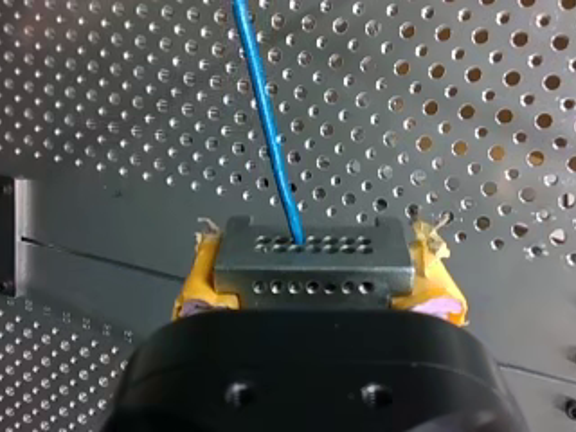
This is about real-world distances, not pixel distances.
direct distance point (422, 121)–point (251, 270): 22.2 centimeters
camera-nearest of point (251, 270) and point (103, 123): Point (251, 270)
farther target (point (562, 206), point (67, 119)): Point (67, 119)
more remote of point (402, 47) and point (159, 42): Point (159, 42)
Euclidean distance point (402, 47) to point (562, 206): 12.7 centimeters
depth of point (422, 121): 31.3 centimeters
